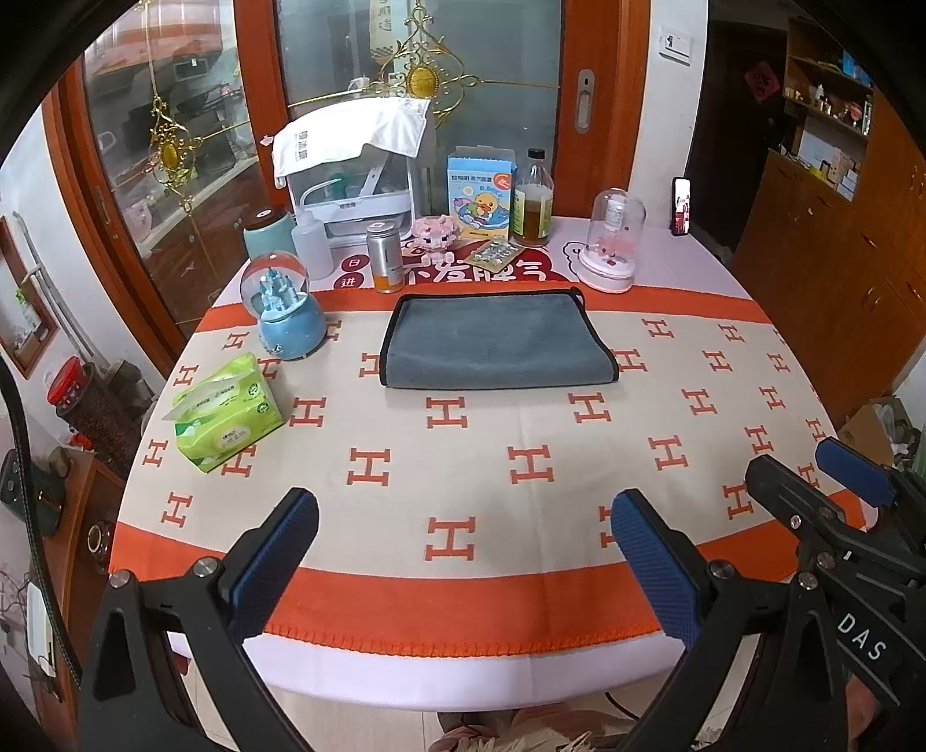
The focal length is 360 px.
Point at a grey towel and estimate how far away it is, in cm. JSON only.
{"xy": [496, 341], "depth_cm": 47.0}
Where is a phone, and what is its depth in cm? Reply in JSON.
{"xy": [680, 206], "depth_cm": 69.0}
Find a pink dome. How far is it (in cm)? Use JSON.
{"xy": [614, 243], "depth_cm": 51.3}
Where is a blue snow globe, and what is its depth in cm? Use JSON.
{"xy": [287, 307], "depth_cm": 43.0}
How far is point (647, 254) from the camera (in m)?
0.665
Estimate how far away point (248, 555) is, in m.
0.071
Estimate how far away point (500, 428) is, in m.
0.399
